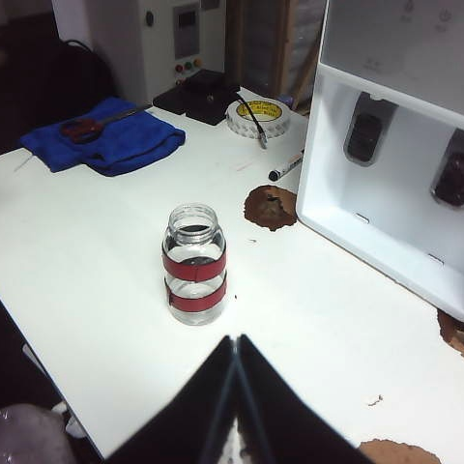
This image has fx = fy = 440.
Query: Would a person facing the camera need to reach to their left to get the blue cloth near x=131, y=142?
Result: no
Query: Suppose a fan blew on the blue cloth near x=131, y=142 from the side that faces the centre of the picture. Which way would it get pushed, right or left?
Result: left
Query: Subtracting the camera distance of the bottle near x=194, y=242 from that of the tape roll near x=272, y=113, is the result positive or negative?
Result: positive
Query: Advising a photographer using on-camera flash on two matching objects: which risks being overexposed, the bottle near x=194, y=242 or the tape roll near x=272, y=113?
Result: the bottle
